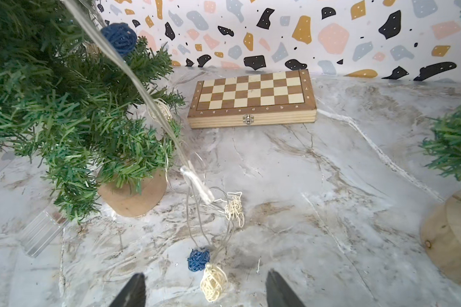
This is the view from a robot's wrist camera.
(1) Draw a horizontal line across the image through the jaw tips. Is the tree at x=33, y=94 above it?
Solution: Yes.
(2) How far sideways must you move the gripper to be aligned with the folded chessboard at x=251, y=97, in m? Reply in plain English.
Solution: Laterally, the folded chessboard at x=251, y=97 lies away from the gripper tips by 0.087 m right.
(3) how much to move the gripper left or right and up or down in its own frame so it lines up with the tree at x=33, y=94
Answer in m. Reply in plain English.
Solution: In the gripper's own frame, pointing the fingers straight at the tree at x=33, y=94 calls for a shift of 0.140 m left and 0.053 m up.
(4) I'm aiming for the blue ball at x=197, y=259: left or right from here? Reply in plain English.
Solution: With the gripper as reference, the blue ball at x=197, y=259 sits to the left.
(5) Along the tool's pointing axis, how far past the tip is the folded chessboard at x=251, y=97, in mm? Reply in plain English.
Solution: Along the gripper's pointing direction, the folded chessboard at x=251, y=97 lies ahead of the fingertips by 379 mm.
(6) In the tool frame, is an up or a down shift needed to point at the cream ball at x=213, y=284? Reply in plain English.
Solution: To aim directly at the cream ball at x=213, y=284, the end effector must shift, in its own frame, down.
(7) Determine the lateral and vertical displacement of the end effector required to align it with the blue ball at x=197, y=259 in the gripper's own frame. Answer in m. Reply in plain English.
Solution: In the gripper's own frame, pointing the fingers straight at the blue ball at x=197, y=259 calls for a shift of 0.013 m left and 0.151 m down.
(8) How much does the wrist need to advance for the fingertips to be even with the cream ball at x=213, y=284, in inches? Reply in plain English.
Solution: For the fingertips to be even with the cream ball at x=213, y=284, the arm must advance 4.5 in.
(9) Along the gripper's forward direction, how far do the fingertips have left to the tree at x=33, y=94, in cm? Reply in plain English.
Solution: In the gripper's forward direction, the gap from the tips to the tree at x=33, y=94 measures 11.5 cm.
